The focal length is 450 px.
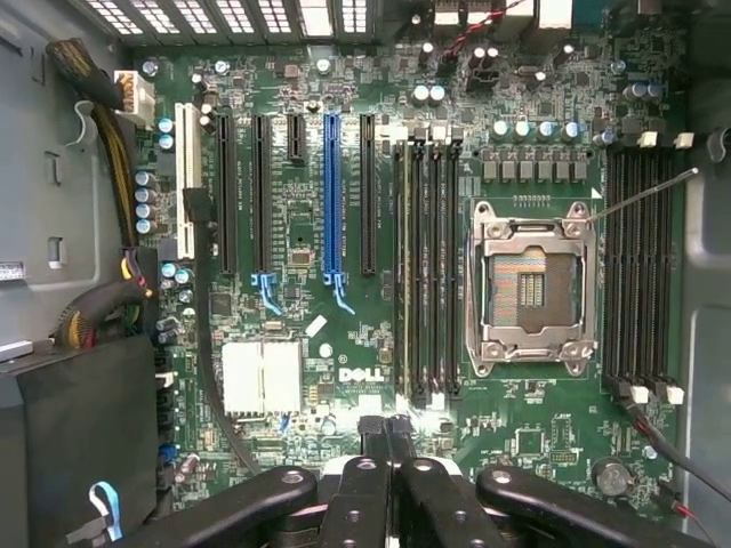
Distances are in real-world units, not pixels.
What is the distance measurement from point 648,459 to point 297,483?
26.7 cm

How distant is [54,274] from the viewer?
20.5 cm

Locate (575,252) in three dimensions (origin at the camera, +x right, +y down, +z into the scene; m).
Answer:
(0.123, -0.016, 0.260)

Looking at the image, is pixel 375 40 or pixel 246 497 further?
pixel 375 40

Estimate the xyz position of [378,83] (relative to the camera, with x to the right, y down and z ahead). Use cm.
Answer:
(0.8, -11.4, 26.1)

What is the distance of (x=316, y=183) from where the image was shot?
10.40 inches

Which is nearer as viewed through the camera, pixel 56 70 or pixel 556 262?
pixel 56 70

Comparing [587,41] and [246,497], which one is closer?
[246,497]

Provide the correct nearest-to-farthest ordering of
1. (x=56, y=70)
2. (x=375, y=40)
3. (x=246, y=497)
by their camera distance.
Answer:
1. (x=246, y=497)
2. (x=56, y=70)
3. (x=375, y=40)

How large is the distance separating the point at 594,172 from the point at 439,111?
9.9 centimetres

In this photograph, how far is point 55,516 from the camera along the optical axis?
166 millimetres

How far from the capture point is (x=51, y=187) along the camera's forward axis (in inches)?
8.05

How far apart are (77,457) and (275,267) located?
0.134m

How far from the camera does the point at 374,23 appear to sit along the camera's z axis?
23.8 centimetres

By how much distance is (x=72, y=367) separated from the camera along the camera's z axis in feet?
0.585

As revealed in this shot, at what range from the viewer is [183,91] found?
261mm

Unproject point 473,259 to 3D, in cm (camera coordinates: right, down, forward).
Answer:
(6.4, -1.2, 26.3)

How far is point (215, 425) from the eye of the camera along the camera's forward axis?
271mm

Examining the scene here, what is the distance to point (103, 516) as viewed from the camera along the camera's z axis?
0.578ft

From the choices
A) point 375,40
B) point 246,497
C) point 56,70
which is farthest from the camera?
point 375,40

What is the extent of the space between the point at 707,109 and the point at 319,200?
0.742 ft

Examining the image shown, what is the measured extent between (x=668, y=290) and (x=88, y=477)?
0.314 metres

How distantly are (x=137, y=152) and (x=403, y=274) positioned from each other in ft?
0.563
